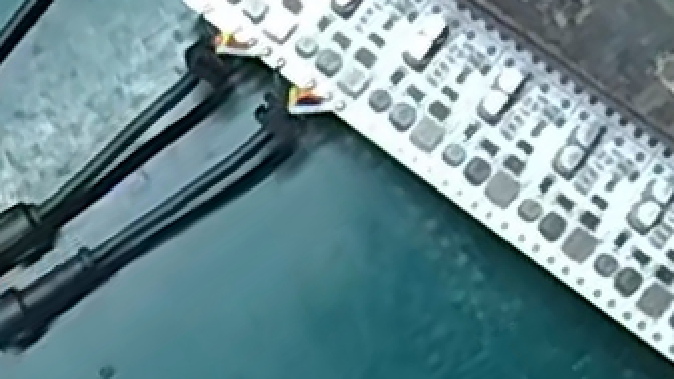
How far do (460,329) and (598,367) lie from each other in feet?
0.125

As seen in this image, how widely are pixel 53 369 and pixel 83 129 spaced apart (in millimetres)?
64

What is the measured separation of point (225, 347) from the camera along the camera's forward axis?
0.992 ft

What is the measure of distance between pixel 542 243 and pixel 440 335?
38 mm

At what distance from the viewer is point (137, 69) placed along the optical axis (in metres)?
0.307

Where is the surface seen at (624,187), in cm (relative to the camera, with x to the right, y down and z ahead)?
(7.4, -0.1, 29.6)

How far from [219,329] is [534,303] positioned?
0.084 m

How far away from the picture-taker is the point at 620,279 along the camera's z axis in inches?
11.49

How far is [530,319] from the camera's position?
308 mm

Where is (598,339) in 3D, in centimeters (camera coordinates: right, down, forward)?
(7.0, 4.0, 30.9)

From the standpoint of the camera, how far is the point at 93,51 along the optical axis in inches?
12.10

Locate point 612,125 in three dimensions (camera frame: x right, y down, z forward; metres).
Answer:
(0.071, -0.017, 0.297)

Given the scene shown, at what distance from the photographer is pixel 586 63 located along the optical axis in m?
0.280

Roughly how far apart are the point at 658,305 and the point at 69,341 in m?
0.152

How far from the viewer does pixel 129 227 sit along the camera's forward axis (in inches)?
11.51

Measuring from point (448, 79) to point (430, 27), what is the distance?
0.047 ft

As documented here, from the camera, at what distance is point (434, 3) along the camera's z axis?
29.5 cm

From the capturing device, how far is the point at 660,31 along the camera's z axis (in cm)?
27.7
